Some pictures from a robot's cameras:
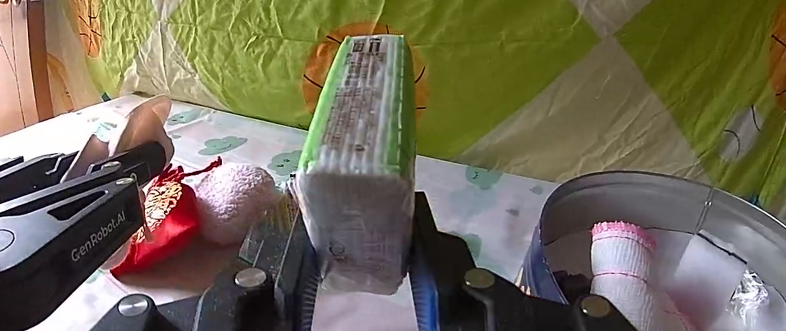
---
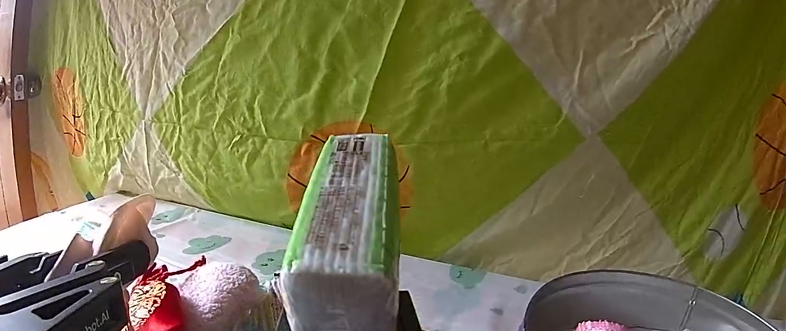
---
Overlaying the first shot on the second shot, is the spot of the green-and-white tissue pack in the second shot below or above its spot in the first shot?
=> Below.
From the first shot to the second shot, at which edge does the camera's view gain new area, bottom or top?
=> Top.
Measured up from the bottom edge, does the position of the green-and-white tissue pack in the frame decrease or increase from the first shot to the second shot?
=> Decrease.
